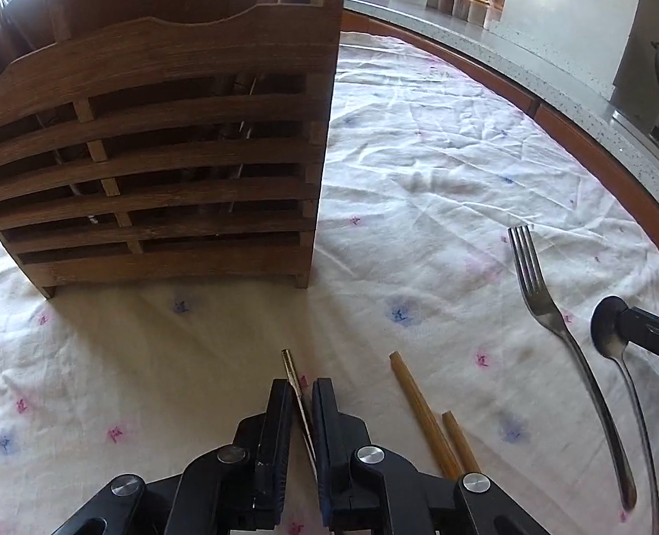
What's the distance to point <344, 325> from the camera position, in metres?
I'd say 0.146 metres.

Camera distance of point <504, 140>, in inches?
Roughly 11.6 inches.

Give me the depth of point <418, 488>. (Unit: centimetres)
That's 5.9 centimetres.

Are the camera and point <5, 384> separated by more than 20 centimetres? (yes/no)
no

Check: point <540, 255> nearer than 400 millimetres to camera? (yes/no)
yes

